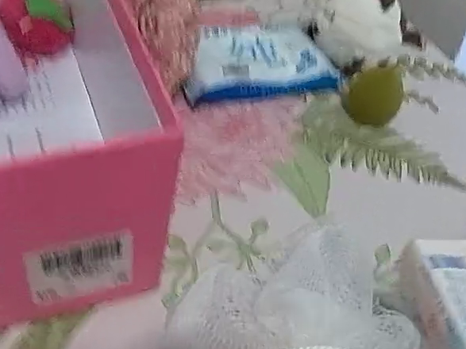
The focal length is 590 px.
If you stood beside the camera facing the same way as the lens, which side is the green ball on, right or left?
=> right
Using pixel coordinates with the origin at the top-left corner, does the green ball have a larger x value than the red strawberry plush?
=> yes
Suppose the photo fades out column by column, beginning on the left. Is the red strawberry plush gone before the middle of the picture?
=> yes
